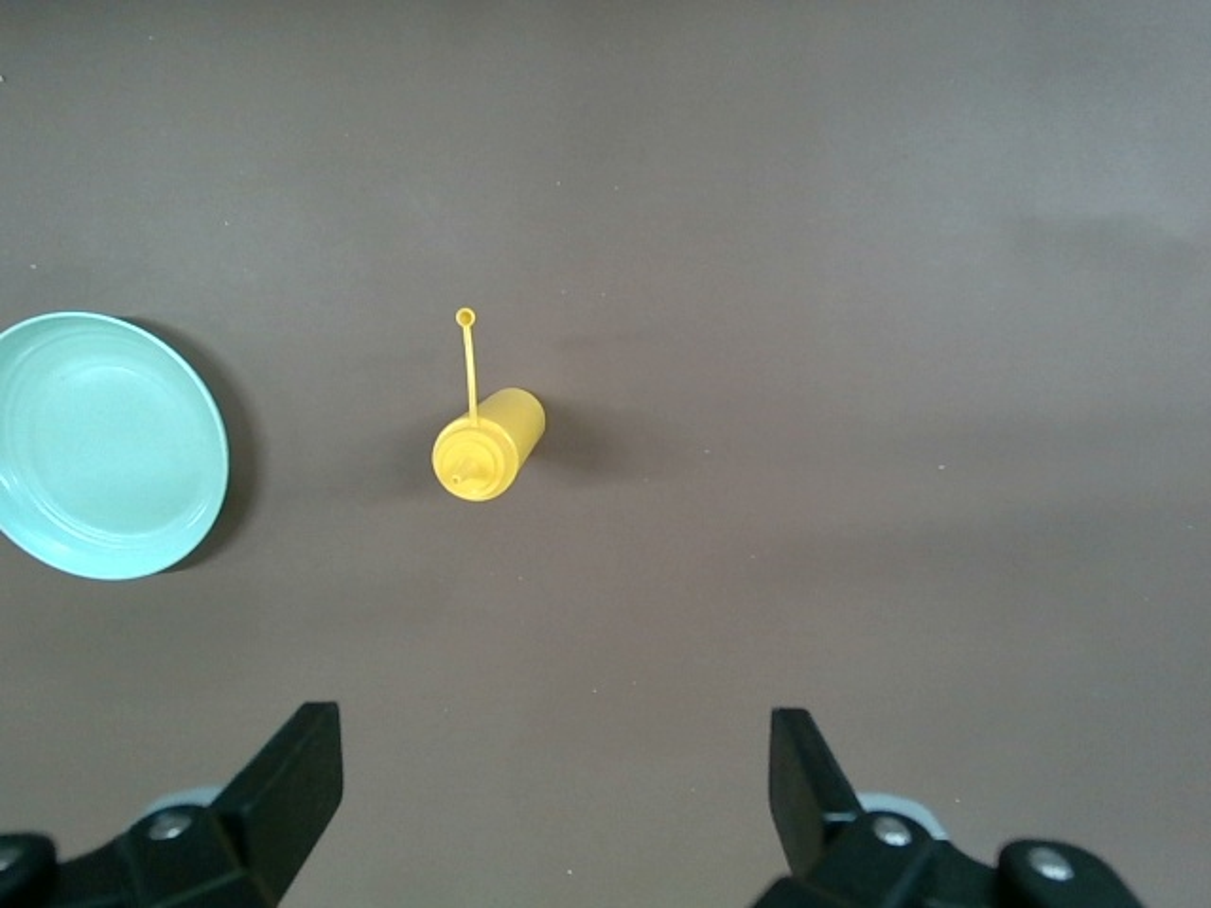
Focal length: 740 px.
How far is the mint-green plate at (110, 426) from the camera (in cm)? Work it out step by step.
True size ≈ 19.5 cm
Edge pixels: (114, 318), (114, 577)
Size in the image = 577 - 318 = 259 px
Depth = focal length × true size / size in the image = 740 × 19.5 / 259 = 55.7 cm
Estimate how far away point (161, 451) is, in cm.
54.5
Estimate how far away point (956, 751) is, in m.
0.578
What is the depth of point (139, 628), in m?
0.582
